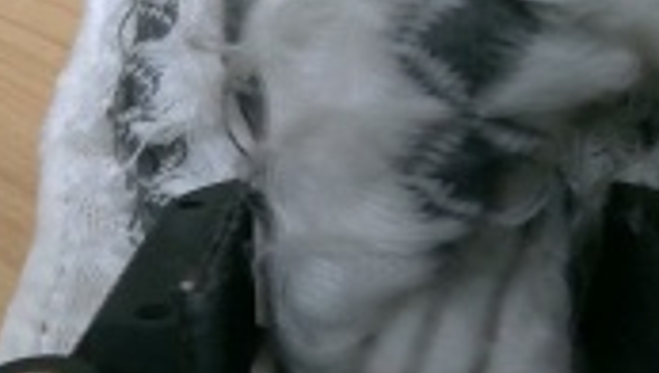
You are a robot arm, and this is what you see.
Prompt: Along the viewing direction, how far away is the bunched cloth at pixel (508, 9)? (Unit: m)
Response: Somewhere near 0.071 meters.

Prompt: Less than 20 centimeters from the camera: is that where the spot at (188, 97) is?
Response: yes

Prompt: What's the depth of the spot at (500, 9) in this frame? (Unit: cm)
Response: 7.1 centimeters or so.

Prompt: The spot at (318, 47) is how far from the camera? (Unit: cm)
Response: The spot at (318, 47) sits about 7.7 centimeters away.

